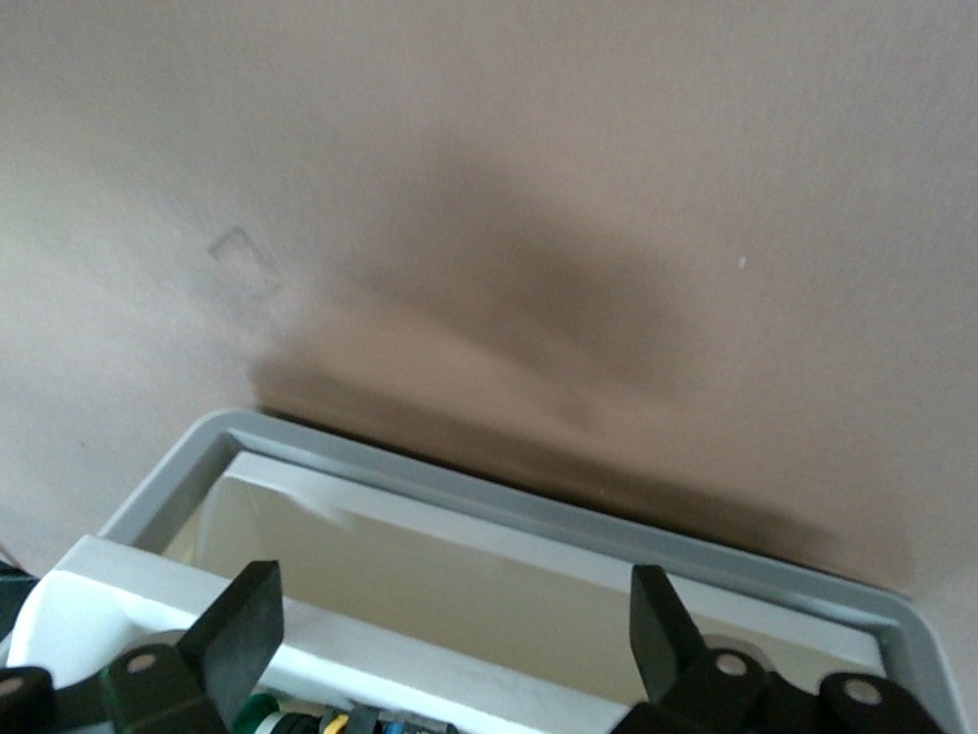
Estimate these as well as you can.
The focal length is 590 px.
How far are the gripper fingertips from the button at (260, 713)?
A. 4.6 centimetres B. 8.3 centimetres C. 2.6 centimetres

B.

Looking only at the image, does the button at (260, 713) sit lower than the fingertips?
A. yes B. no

A.

